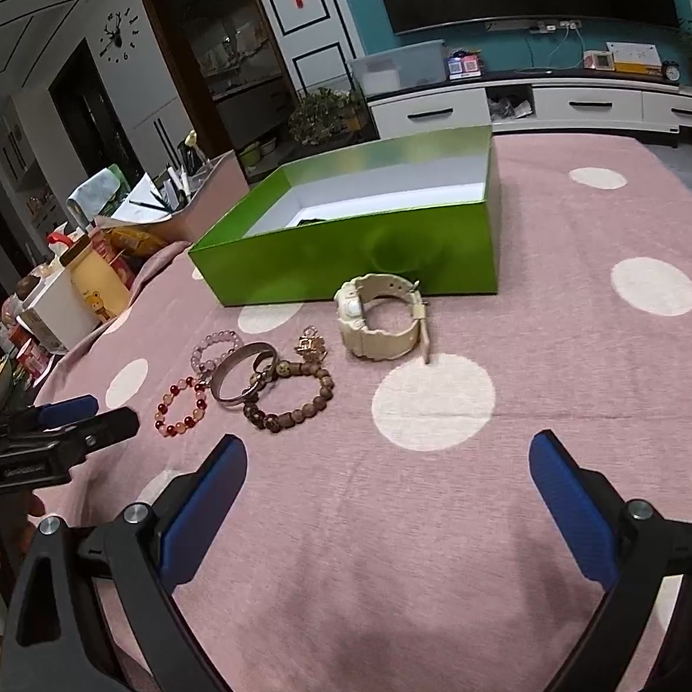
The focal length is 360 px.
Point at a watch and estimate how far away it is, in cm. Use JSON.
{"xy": [377, 344], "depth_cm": 22.9}
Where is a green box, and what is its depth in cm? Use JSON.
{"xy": [425, 193], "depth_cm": 40.4}
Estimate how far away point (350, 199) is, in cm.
44.8
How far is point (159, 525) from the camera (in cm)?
6.3
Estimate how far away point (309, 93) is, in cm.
184.7
